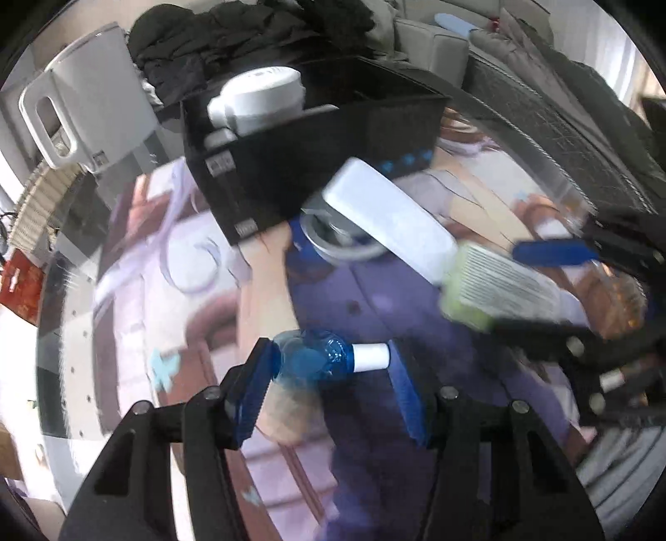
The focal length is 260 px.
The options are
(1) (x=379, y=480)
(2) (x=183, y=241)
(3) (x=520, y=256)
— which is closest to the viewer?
(1) (x=379, y=480)

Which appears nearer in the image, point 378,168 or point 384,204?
point 384,204

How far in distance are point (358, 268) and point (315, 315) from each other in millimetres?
38

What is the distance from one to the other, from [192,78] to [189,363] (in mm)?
731

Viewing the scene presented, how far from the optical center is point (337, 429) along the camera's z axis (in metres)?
0.108

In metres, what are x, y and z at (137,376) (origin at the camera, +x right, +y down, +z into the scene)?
(-0.121, 0.062, 0.116)

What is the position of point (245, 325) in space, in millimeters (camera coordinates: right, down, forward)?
(-47, 27, 134)

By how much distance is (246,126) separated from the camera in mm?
152

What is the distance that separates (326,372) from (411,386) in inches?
1.78

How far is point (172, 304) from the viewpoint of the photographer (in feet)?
0.458

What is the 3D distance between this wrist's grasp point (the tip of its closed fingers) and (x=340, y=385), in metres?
0.023

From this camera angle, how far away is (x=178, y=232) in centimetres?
16.7

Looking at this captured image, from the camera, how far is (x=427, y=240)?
0.453 feet

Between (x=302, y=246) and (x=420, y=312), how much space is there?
0.265ft

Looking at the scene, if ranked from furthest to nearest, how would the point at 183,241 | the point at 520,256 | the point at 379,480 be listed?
the point at 183,241, the point at 520,256, the point at 379,480

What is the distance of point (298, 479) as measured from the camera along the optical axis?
95 mm

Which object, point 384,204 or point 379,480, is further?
point 384,204

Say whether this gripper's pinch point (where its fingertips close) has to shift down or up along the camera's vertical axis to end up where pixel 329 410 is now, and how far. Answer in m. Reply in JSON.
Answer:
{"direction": "down", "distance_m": 0.030}

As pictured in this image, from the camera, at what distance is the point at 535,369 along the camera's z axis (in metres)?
0.114

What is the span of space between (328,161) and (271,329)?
0.101m

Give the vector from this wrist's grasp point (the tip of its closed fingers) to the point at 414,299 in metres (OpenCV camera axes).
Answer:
(0.048, -0.022, 0.010)

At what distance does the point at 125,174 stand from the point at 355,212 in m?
0.303

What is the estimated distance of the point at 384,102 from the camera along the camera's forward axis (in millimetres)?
118

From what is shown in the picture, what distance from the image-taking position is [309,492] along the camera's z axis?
91mm

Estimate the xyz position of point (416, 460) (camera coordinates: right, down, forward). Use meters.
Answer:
(0.042, 0.092, 0.098)

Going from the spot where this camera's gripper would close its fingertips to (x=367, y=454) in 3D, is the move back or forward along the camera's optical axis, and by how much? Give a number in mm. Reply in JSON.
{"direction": "back", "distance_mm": 29}

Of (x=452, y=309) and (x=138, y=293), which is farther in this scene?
(x=138, y=293)
